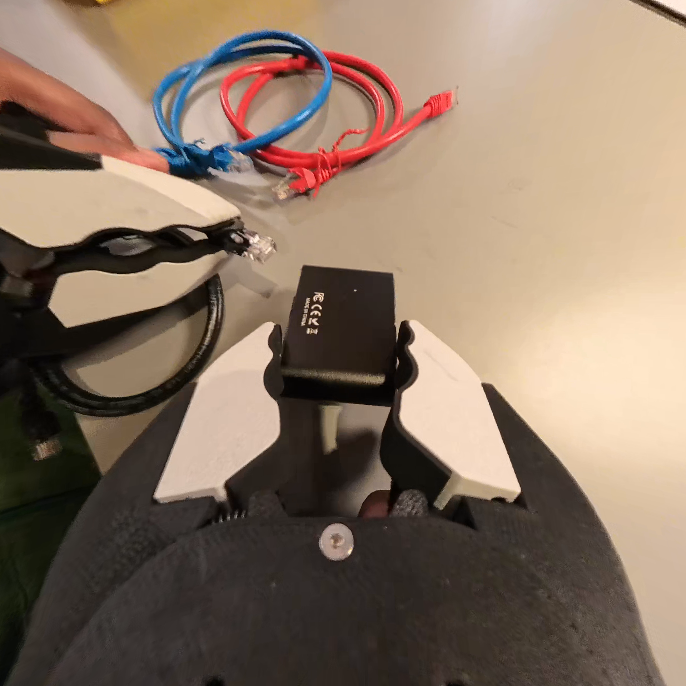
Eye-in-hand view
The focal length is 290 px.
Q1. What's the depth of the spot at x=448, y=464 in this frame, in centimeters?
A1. 6.6 cm

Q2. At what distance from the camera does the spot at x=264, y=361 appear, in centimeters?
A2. 10.0 cm

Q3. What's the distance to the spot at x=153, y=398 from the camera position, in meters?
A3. 0.158 m

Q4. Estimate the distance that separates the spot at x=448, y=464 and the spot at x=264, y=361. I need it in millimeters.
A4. 66 mm

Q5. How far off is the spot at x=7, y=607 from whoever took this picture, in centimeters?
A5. 16.7 cm

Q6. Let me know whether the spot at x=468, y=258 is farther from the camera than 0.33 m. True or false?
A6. False

